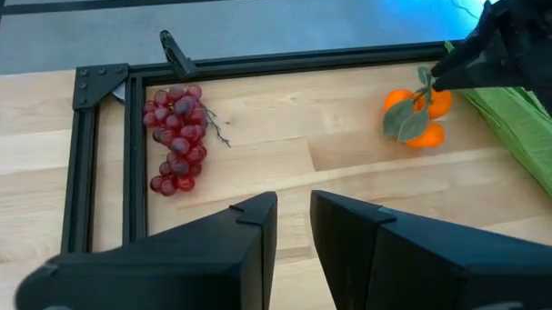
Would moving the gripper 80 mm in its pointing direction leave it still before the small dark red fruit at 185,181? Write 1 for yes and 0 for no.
1
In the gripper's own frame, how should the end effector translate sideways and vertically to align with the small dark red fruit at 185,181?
90 mm left / 69 mm down.
